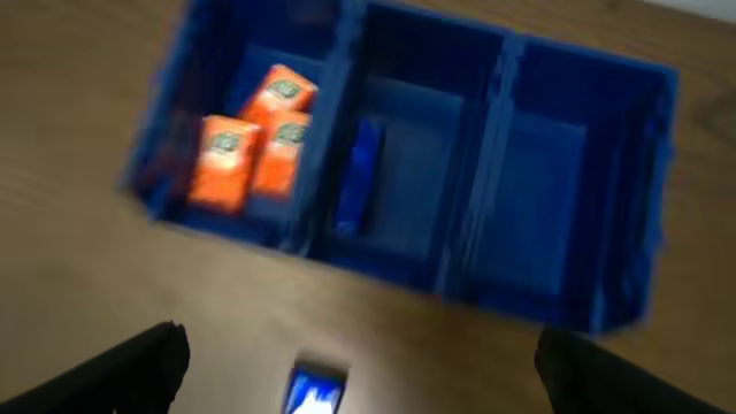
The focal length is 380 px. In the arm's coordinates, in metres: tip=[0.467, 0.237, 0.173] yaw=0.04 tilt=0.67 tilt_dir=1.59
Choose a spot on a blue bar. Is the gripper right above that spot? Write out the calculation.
Blue bar: pixel (365, 178)
Going straight down, the gripper lands at: (363, 293)
Offset right in the image ≈ -0.001 m
Offset up in the image ≈ 0.078 m
Image right, in the arm's axes = (cos(yaw), sin(yaw)) = (cos(0.04), sin(0.04)) = (0.999, 0.040)
Image up, in the arm's axes = (-sin(yaw), cos(yaw)) = (-0.040, 0.999)
Move = offset right × image right + offset up × image up = -0.001 × (0.999, 0.040) + 0.078 × (-0.040, 0.999) = (-0.004, 0.078) m
New position = tip + move = (0.467, 0.237) + (-0.004, 0.078) = (0.463, 0.315) m
Length of the move = √((-0.004)² + 0.078²) = 0.078 m
Lined up (within 0.02 m)? 0.078 ≥ 0.02, so no
